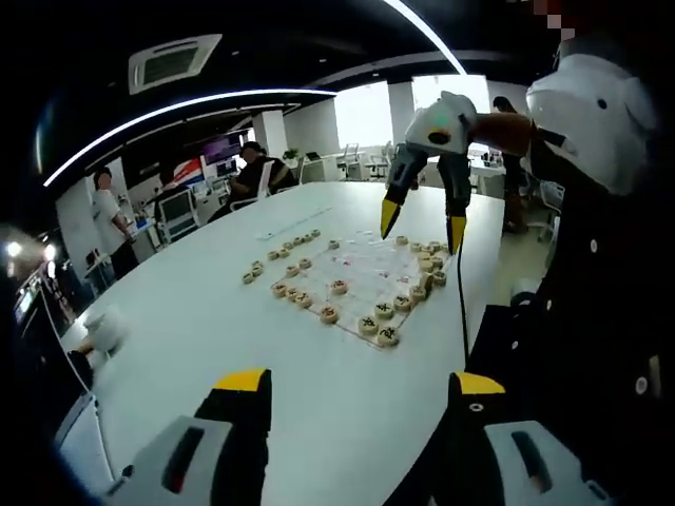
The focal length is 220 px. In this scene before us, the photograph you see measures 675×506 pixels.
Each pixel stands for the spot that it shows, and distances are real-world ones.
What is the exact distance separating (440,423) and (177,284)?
25.34 inches

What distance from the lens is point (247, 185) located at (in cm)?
184.2

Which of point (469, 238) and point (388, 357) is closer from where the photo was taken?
point (388, 357)

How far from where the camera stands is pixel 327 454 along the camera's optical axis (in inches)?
6.07

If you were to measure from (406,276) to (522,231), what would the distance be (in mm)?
2761

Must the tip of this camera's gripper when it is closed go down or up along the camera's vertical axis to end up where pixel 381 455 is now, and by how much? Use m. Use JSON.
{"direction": "down", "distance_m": 0.116}

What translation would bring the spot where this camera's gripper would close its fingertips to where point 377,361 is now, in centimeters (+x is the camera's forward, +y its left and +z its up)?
(12.1, -3.0, -5.4)

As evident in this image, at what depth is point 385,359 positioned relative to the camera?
9.65 inches

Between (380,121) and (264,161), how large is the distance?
3493mm

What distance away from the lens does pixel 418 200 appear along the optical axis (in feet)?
2.550

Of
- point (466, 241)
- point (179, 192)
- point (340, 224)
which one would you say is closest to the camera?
point (466, 241)

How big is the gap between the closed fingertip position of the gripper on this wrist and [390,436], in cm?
11.8

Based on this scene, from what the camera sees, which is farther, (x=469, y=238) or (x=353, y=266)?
(x=469, y=238)

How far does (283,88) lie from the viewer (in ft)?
10.333

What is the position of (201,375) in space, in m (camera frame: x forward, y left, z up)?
(0.233, 0.213, -0.146)

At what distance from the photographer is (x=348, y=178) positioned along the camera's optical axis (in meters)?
4.342

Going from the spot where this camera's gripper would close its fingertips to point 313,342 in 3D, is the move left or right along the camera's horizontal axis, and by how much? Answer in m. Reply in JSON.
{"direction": "left", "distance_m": 0.051}

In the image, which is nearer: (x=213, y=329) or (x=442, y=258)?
(x=213, y=329)

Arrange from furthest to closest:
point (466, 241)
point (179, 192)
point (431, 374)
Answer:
point (179, 192), point (466, 241), point (431, 374)

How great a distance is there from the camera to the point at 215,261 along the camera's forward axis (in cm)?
53.9

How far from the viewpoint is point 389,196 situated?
0.281 m

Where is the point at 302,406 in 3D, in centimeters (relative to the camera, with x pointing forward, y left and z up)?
(20.2, 5.5, -14.4)

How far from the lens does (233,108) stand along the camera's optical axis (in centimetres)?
340.9

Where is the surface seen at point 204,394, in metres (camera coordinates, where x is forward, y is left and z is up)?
(0.207, 0.195, -0.160)

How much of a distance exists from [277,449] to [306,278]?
0.306 m

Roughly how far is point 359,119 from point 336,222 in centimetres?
496.2

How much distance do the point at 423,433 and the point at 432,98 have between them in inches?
197.01
